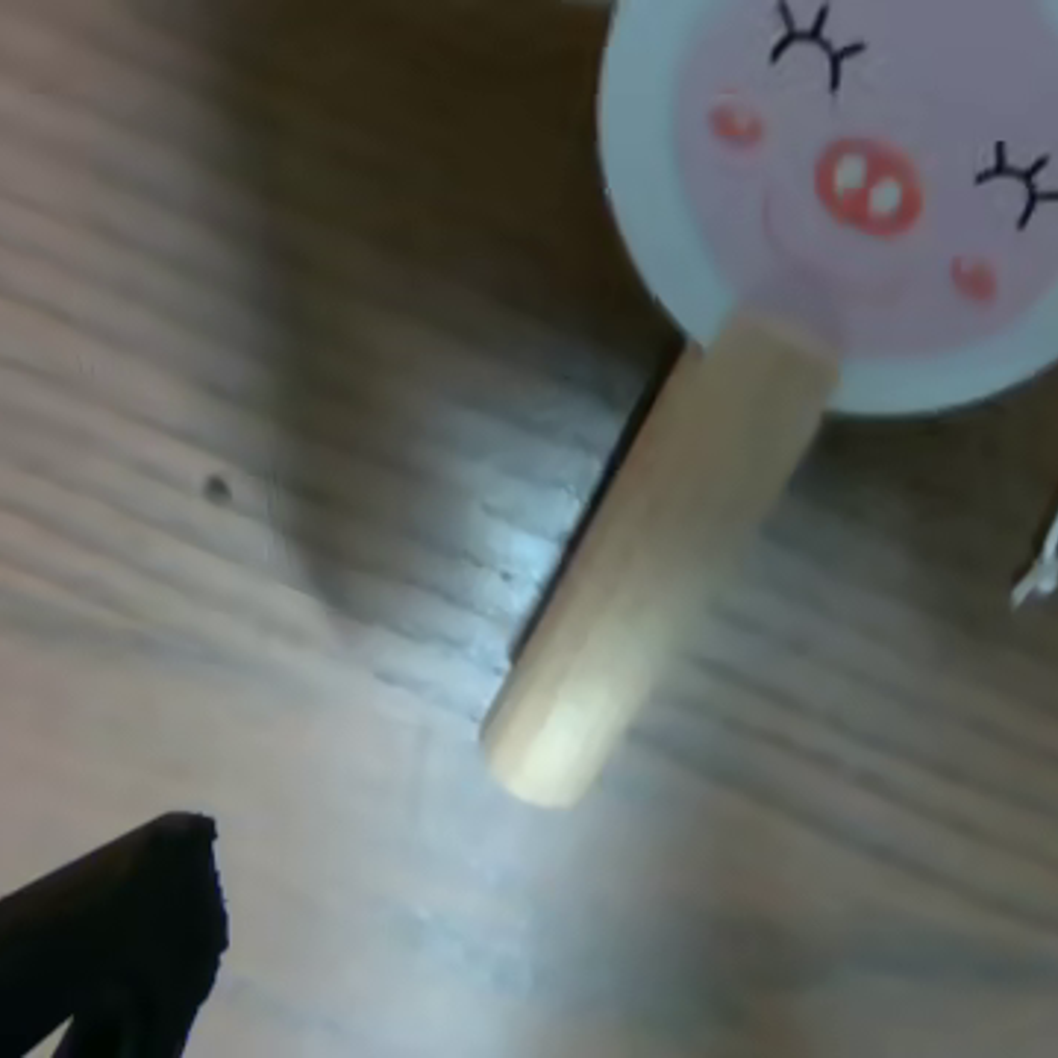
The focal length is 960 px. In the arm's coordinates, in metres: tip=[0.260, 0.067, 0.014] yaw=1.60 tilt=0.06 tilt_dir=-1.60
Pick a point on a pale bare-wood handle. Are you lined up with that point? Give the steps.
Pale bare-wood handle: pixel (656, 559)
Where the gripper would land: (668, 706)
Error right in the picture ≈ 0.000 m
Error up in the picture ≈ 0.029 m
Picture right, in the arm's axes = (cos(yaw), sin(yaw)) = (cos(1.60), sin(1.60)) = (-0.029, 1.000)
Picture up, in the arm's axes = (-sin(yaw), cos(yaw)) = (-1.000, -0.029)
Move = error right × picture right + error up × picture up = 0.000 × (-0.029, 1.000) + 0.029 × (-1.000, -0.029) = (-0.029, -0.001) m
Target = tip + move = (0.260, 0.067) + (-0.029, -0.001) = (0.231, 0.066) m
Length of the move = √((-0.029)² + (-0.001)²) = 0.029 m
Lined up (within 0.02 m)? 0.029 ≥ 0.02, so no
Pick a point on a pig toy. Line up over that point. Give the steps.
Pig toy: pixel (906, 177)
Where the gripper would land: (668, 706)
Error right in the picture ≈ 0.020 m
Error up in the picture ≈ 0.064 m
Picture right, in the arm's axes = (cos(yaw), sin(yaw)) = (cos(1.60), sin(1.60)) = (-0.029, 1.000)
Picture up, in the arm's axes = (-sin(yaw), cos(yaw)) = (-1.000, -0.029)
Move = error right × picture right + error up × picture up = 0.020 × (-0.029, 1.000) + 0.064 × (-1.000, -0.029) = (-0.065, 0.018) m
Target = tip + move = (0.260, 0.067) + (-0.065, 0.018) = (0.195, 0.085) m
Length of the move = √((-0.065)² + 0.018²) = 0.067 m
Lined up before moving (within 0.02 m)? 0.067 ≥ 0.02, so no
